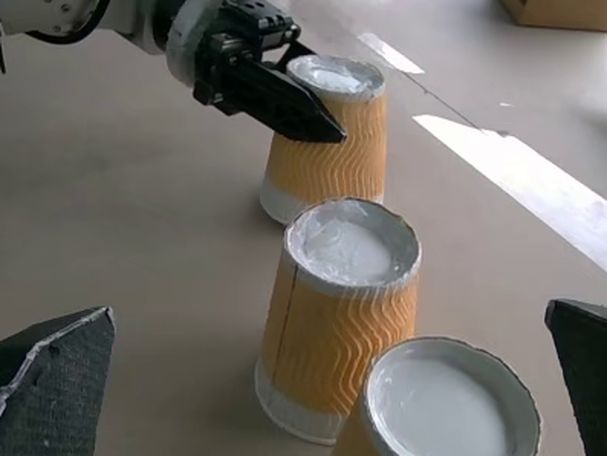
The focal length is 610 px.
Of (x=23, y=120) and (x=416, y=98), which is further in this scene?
(x=416, y=98)

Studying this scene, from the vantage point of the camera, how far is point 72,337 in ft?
0.270

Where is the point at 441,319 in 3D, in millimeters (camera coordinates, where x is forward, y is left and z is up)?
(315, -71, -48)

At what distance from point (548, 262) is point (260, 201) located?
0.579 ft

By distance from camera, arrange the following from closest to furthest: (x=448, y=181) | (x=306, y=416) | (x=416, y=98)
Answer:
(x=306, y=416), (x=448, y=181), (x=416, y=98)

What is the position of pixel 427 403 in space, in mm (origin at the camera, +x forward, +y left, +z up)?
(182, -38, -53)

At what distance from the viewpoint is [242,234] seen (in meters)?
0.357

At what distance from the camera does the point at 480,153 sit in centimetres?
45.1

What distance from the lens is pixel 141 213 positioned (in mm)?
365

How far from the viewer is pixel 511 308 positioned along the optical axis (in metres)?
0.326

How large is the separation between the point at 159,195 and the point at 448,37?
1.229 ft

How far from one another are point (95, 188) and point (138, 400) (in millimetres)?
167

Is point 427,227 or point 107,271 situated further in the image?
point 427,227

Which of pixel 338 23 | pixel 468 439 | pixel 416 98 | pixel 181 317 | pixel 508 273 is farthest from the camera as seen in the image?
pixel 338 23

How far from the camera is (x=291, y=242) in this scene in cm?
22.8

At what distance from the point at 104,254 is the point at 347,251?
16.6 centimetres

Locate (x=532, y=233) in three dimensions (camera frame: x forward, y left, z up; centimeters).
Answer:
(38.0, -14.2, -0.4)

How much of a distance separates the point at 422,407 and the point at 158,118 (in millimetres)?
338

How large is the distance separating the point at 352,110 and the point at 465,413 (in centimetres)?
18.5

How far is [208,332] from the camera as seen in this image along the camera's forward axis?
0.297m

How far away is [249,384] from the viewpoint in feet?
0.903

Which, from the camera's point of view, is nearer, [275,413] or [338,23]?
[275,413]

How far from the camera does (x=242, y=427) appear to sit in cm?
25.7
